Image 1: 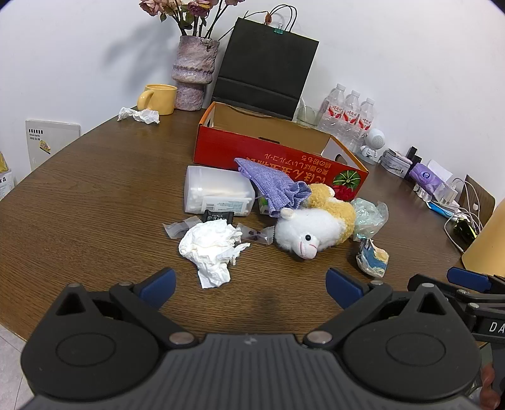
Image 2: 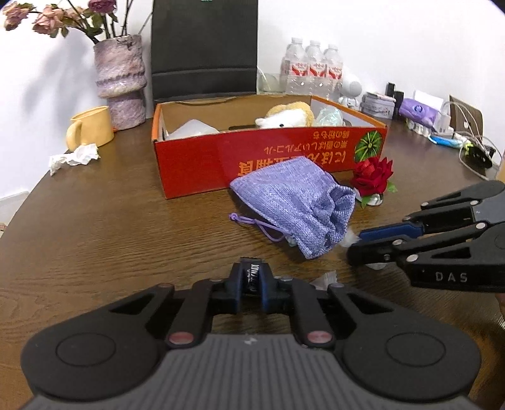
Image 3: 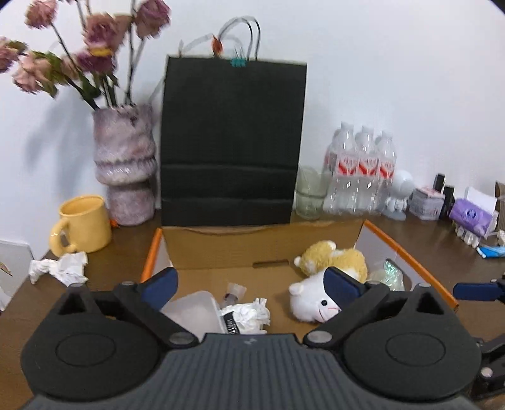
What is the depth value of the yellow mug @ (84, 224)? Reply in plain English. 0.324 m, roughly.
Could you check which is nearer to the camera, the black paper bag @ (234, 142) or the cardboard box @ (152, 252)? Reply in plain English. That's the cardboard box.
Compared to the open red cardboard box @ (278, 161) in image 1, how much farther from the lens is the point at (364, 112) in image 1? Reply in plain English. Around 0.330 m, I think.
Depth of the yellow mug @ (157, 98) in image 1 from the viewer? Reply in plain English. Maybe 0.550 m.
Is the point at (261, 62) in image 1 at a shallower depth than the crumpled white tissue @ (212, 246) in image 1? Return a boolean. False
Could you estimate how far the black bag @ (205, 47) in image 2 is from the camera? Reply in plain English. Close to 0.446 m.
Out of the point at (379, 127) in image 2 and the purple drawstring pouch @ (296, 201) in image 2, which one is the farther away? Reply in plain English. The farther one is the point at (379, 127) in image 2.
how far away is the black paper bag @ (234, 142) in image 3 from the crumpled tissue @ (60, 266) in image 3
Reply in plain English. About 0.365 m.
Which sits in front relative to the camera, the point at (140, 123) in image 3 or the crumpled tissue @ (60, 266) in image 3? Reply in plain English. The crumpled tissue @ (60, 266) in image 3 is closest.
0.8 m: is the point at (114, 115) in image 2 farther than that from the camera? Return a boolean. False
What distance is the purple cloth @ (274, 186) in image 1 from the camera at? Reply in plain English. It's about 0.312 m away.
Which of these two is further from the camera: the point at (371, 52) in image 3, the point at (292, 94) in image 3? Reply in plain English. The point at (371, 52) in image 3, I'd say.
